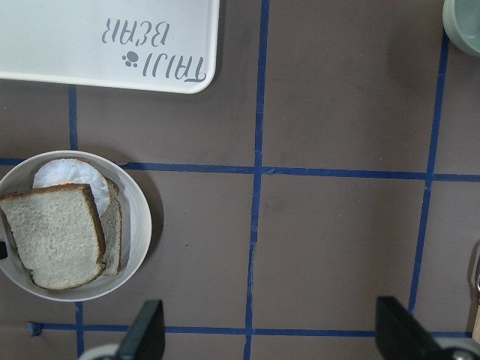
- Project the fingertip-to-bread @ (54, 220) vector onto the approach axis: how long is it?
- about 26.8 cm
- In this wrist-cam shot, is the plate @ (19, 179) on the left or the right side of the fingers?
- left
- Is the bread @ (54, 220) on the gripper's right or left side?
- left
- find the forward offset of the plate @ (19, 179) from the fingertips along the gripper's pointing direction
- about 29.6 cm
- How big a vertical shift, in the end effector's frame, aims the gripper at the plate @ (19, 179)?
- up: 2.6 cm
